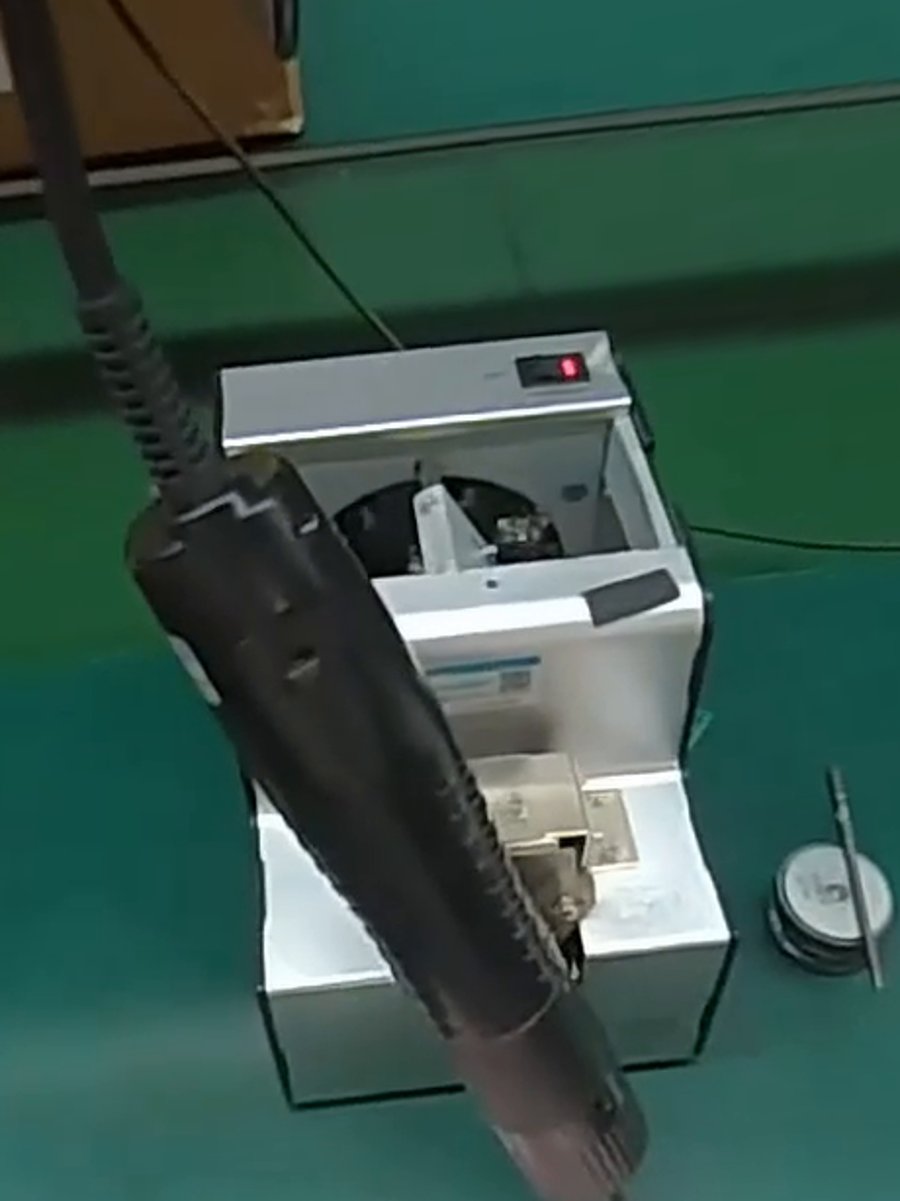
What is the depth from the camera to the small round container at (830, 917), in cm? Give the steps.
Opposite edges: (830, 842), (830, 975)
Actual size across the view ≈ 4.4 cm
Size in pixels = 975 − 842 = 133 px
Focal length ≈ 1260 px
Depth = focal length × actual size / size in pixels = 1260 × 4.4 / 133 = 41.7 cm
